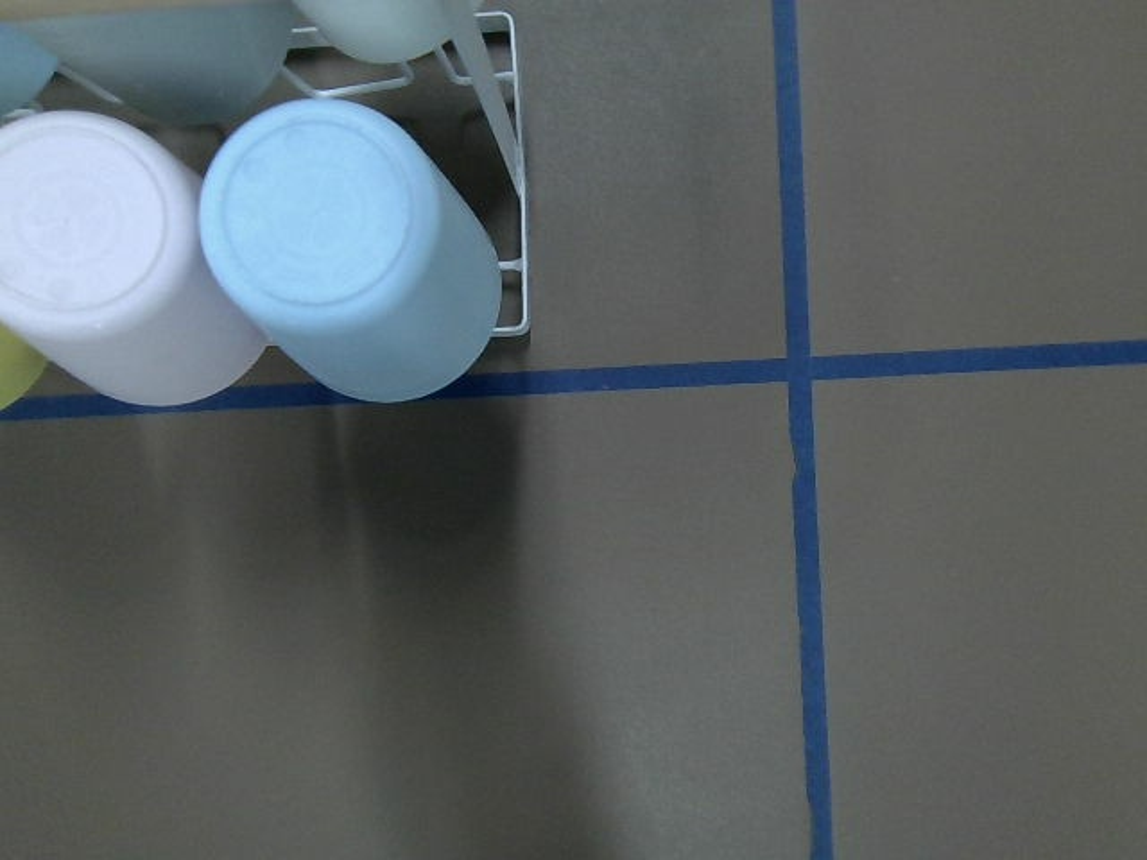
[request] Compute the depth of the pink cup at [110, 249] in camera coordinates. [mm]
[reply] 198
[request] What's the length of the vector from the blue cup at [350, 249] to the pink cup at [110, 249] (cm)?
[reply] 6.0
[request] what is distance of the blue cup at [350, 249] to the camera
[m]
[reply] 0.192
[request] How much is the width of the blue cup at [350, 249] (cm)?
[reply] 5.7
